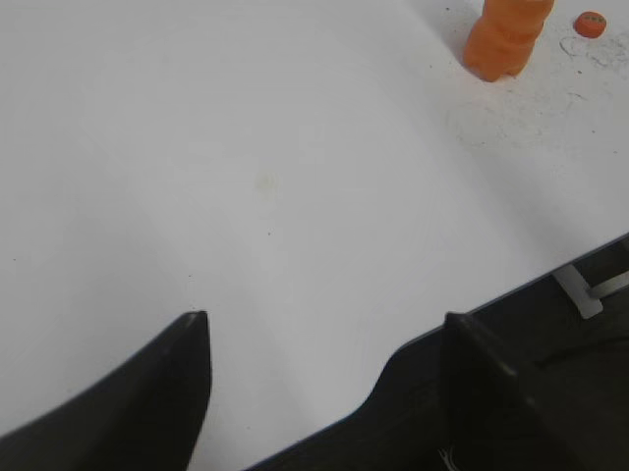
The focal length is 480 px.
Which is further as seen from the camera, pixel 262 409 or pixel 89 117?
pixel 89 117

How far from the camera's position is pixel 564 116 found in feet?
1.39

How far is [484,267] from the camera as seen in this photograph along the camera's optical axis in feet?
1.15

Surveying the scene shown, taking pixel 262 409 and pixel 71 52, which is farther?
pixel 71 52

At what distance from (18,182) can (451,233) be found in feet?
1.10

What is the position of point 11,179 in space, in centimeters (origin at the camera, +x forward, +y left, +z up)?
(37.9, 23.6, 3.1)

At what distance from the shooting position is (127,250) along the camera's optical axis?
1.148 feet

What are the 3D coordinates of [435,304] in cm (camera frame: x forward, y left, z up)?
(33.6, -8.4, -5.9)

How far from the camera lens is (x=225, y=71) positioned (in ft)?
1.46

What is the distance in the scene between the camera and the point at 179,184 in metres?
0.38

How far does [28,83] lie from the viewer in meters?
0.43

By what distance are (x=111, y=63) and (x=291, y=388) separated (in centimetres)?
33.5

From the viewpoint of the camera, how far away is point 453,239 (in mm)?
361

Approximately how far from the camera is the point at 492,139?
1.345 ft

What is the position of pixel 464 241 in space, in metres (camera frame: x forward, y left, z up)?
(0.360, -0.111, -0.017)

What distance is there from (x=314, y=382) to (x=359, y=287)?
7.2 cm

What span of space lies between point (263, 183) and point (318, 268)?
85 millimetres

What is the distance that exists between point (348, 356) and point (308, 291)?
2.04 inches

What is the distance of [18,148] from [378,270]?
305 mm

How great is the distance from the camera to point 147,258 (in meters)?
0.35
